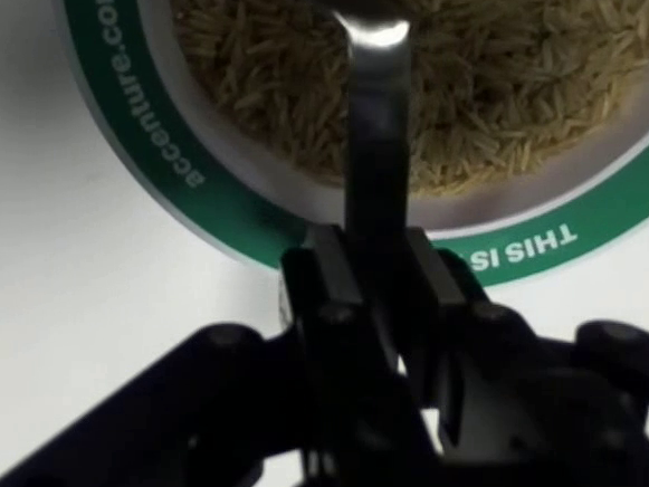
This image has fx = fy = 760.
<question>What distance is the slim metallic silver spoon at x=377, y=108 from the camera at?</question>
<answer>15.2 cm.</answer>
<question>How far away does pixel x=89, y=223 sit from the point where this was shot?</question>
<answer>23.2 cm.</answer>
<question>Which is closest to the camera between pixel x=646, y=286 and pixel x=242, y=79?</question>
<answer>Pixel x=242, y=79.</answer>
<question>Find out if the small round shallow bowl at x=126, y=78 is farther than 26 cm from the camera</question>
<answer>Nope.</answer>
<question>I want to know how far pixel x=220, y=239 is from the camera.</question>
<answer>18.5 cm.</answer>
